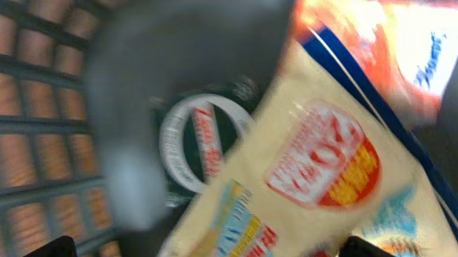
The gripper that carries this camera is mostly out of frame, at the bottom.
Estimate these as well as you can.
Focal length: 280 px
hand-frame displacement to the snack bag at pixel 399,34: right 9.2 centimeters, then up 6.6 centimeters, then forward 7.2 centimeters
